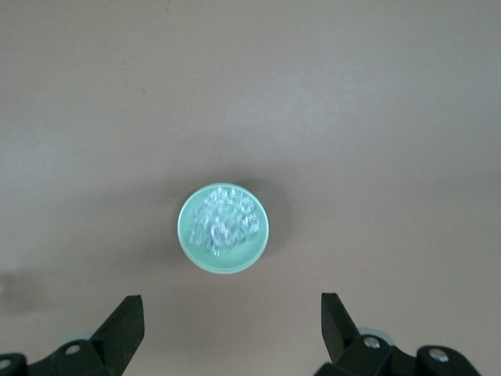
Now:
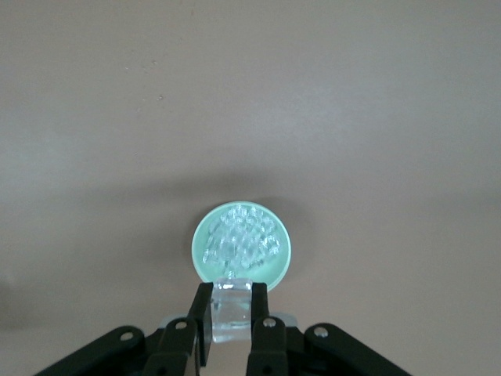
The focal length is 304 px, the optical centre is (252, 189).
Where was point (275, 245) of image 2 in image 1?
[255, 223]
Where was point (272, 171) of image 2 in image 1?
[249, 156]
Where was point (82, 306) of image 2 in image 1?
[81, 290]
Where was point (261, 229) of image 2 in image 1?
[242, 209]
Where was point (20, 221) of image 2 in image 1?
[19, 213]
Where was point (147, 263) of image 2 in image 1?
[139, 247]
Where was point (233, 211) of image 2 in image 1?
[215, 193]
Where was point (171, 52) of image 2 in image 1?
[150, 48]
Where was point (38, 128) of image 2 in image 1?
[30, 126]
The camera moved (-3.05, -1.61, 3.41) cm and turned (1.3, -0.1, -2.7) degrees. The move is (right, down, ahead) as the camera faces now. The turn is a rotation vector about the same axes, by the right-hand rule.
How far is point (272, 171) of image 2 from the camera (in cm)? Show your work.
Match in image 1: (249, 156)
Lens distortion: small
Corrected for the turn = (249, 156) rotated by (-1.3, 0.1, 2.7) degrees = (251, 163)
Parallax in x = 251 - 272 = -21 px
Pixels from centre = 251 - 252 = -1 px
Depth = (focal length * move right - pixels from centre * move ahead) / parallax = (304 * (-3.05) - (-1) * 3.41) / (-21) = (-927.2 - (-3.41)) / (-21) = -923.79 / (-21) = 44.0 cm
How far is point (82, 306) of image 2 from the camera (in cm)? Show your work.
Match in image 1: (81, 290)
Lens distortion: small
Corrected for the turn = (81, 290) rotated by (-1.3, 0.1, 2.7) degrees = (76, 289)
Parallax in y = 289 - 306 = -17 px
Pixels from centre = 289 - 189 = 100 px
Depth = (focal length * move down - pixels from centre * move ahead) / parallax = (304 * (-1.61) - 100 * 3.41) / (-17) = (-489.44 - 341) / (-17) = -830.44 / (-17) = 48.8 cm
